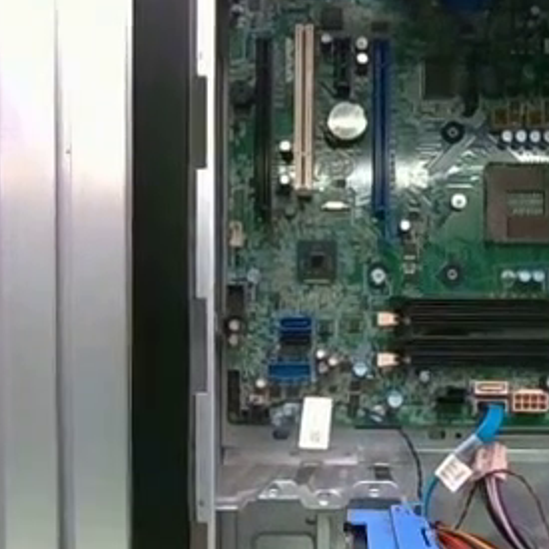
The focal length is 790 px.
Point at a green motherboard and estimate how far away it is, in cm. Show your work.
Position in the image: (416, 282)
Opposite edges: (455, 426), (460, 7)
Span in the image = √((460 - 455)² + (426 - 7)²) = 419 px
Actual span ≈ 22.3 cm
Depth = focal length × actual span / span in the image = 790 × 22.3 / 419 = 42.0 cm
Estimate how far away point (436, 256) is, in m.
0.42
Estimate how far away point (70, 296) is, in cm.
43.9
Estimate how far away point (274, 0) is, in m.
0.42
